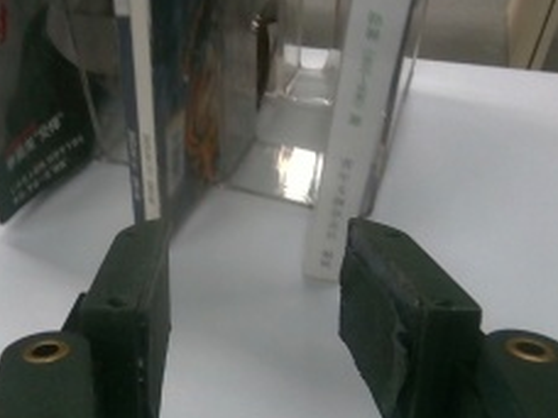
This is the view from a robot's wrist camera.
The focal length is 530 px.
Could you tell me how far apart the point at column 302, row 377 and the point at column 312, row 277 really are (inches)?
2.1 inches.
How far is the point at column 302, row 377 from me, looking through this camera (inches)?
8.5 inches.
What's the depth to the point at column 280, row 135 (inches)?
13.2 inches.
